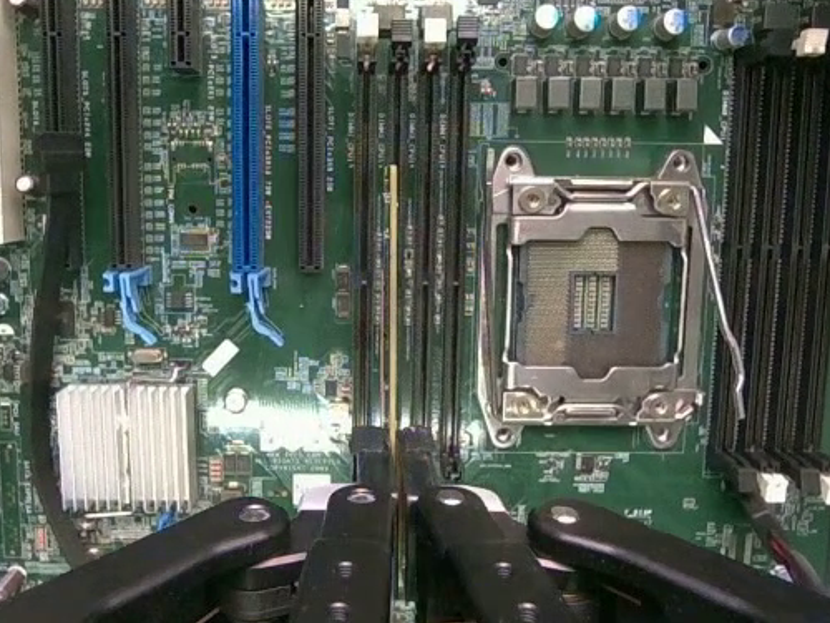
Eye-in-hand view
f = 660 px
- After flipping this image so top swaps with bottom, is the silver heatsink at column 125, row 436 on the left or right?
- left
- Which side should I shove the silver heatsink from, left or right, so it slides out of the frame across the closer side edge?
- right
